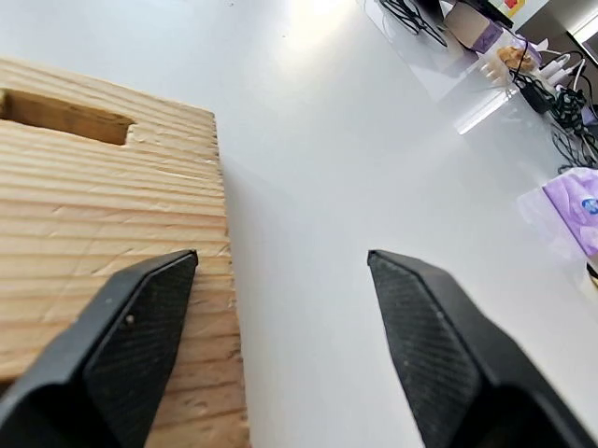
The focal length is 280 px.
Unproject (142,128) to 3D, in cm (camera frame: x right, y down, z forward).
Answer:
(-6.2, -4.6, 11.7)

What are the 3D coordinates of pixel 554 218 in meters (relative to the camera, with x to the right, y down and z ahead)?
(0.305, -0.025, 0.329)

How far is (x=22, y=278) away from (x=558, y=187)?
1.611ft

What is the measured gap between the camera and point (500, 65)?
0.609 meters

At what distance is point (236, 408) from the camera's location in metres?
0.083

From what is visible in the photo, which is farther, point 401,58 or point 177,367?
point 401,58

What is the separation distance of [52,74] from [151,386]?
0.397ft

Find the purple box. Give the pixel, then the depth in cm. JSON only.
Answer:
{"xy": [579, 212], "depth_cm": 33.6}

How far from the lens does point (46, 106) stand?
0.105m

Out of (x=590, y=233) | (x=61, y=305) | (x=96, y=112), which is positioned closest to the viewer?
(x=61, y=305)

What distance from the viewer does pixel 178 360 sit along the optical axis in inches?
3.26

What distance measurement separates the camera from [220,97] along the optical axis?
0.541 ft

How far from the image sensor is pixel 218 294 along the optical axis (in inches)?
3.89

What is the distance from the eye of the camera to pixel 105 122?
0.115 m

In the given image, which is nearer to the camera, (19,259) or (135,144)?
(19,259)

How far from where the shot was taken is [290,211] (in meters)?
0.149

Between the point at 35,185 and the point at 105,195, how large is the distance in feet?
0.061

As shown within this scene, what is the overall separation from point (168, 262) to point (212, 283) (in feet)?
0.074
